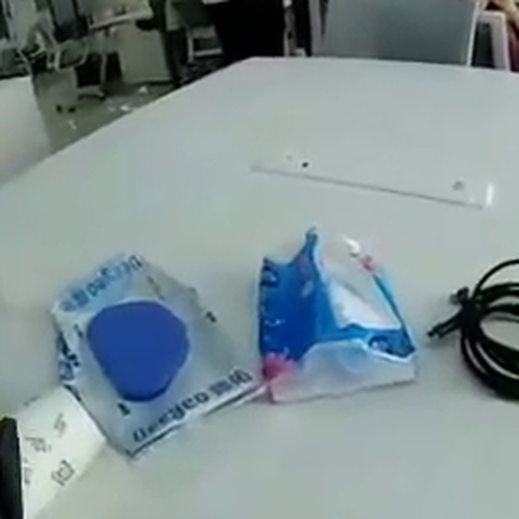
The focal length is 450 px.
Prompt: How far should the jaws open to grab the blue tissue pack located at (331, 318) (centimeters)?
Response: 11.1 centimeters

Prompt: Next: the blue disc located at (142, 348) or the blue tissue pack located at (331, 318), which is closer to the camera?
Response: the blue tissue pack

